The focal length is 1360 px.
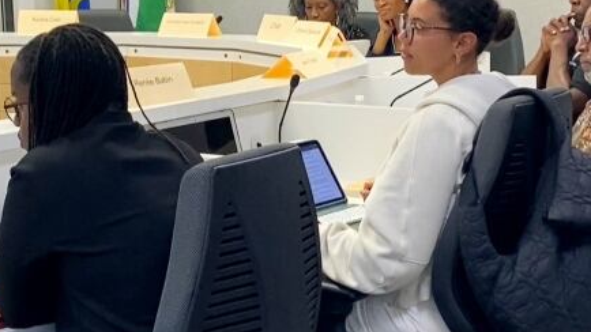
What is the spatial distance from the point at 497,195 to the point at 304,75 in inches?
56.2

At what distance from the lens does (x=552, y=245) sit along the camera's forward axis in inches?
99.1

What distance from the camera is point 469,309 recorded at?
252 cm

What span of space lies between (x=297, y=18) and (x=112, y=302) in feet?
10.3

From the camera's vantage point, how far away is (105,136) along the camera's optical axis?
2093 mm

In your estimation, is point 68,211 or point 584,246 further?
point 584,246

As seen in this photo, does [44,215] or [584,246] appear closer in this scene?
[44,215]

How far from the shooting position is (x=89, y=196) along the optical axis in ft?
6.70

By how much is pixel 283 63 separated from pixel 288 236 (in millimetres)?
1888

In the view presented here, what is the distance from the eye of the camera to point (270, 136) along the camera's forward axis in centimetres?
363

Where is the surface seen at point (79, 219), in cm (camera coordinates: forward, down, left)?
(204, 8, 32)

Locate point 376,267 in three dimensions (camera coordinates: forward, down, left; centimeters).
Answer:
(248, 18, -15)

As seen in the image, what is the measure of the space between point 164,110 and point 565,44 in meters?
1.61

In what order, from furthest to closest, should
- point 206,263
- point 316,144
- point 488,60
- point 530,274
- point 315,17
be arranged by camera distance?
1. point 315,17
2. point 488,60
3. point 316,144
4. point 530,274
5. point 206,263

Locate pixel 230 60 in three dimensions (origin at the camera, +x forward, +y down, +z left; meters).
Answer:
(4.72, -0.36, 0.22)

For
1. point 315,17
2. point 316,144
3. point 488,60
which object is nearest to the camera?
point 316,144

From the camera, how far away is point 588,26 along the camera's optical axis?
335cm

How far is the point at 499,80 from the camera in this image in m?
2.63

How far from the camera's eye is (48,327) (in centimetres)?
220

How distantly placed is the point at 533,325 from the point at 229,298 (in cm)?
74

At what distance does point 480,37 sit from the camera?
9.09 feet

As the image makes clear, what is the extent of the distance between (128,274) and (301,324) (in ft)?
0.90

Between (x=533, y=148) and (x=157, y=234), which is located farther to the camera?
(x=533, y=148)
